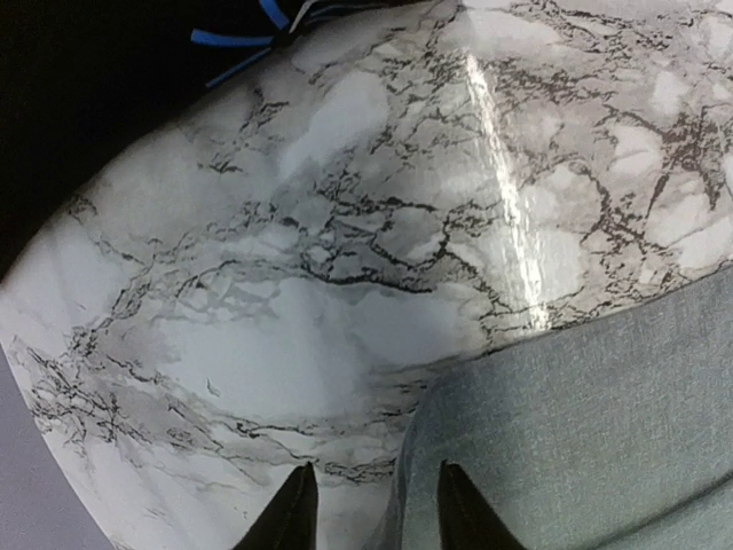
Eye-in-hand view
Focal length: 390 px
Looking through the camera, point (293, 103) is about 0.10 m away.
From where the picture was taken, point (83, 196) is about 0.13 m away.
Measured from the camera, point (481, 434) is 0.12 m away.
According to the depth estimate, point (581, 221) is 0.10 m from the camera.
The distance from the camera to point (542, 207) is 0.10 m.
